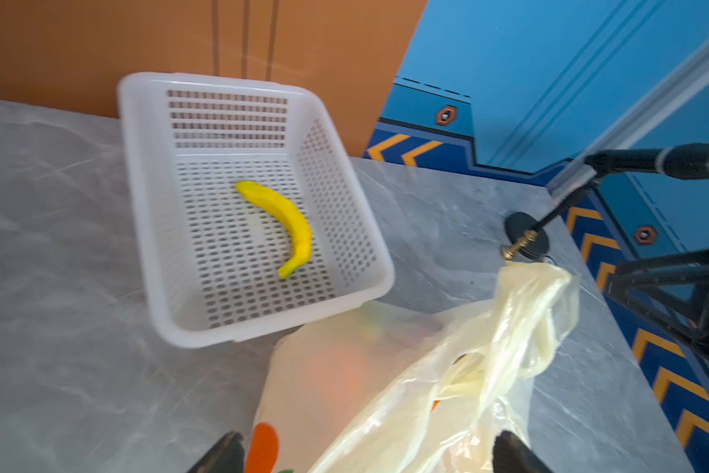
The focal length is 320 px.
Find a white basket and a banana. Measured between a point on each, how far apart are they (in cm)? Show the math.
White basket: pixel (213, 133), depth ≈ 48.0 cm
Banana: pixel (260, 196), depth ≈ 46.3 cm
Difference across the image ≈ 12.1 cm
Depth difference = 48.0 - 46.3 = 1.7 cm
Distance = √(difference across the image² + depth difference²) = √(12.1² + 1.7²) = 12.2 cm
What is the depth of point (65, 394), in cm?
31.3
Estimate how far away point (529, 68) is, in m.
0.573
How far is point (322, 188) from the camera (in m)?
0.494
